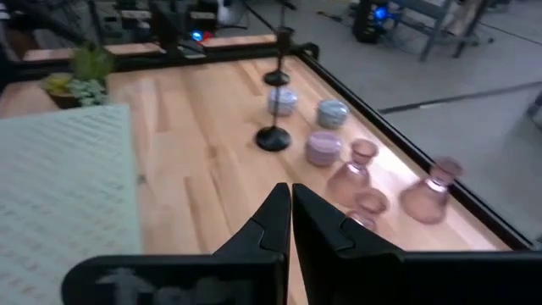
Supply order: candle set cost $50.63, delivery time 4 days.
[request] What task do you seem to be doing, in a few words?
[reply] Handling or arranging items on a table
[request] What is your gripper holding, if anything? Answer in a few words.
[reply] Nothing that can be seen
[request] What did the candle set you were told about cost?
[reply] The candle set cost $50.63.
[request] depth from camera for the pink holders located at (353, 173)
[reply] around 0.41 meters
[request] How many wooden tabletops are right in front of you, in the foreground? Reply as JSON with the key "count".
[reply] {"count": 1}
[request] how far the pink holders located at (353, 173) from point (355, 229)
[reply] around 0.36 meters
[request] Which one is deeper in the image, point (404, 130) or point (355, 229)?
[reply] point (404, 130)
